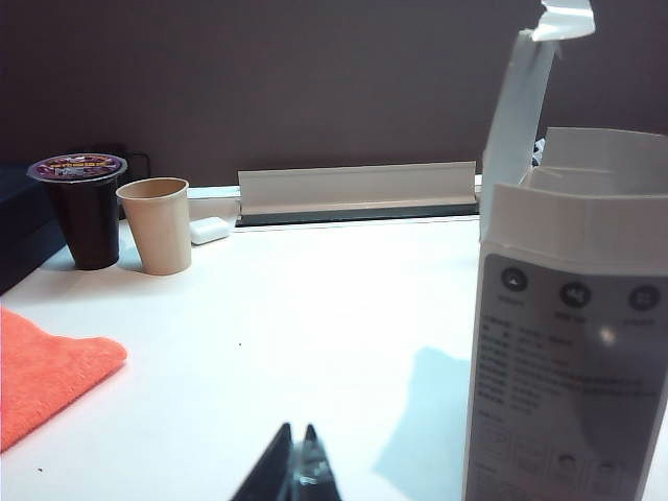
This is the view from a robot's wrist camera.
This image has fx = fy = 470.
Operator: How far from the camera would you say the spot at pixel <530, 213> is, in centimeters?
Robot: 17.0 cm
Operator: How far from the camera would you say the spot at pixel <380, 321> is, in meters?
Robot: 0.445 m
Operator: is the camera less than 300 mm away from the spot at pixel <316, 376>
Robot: No
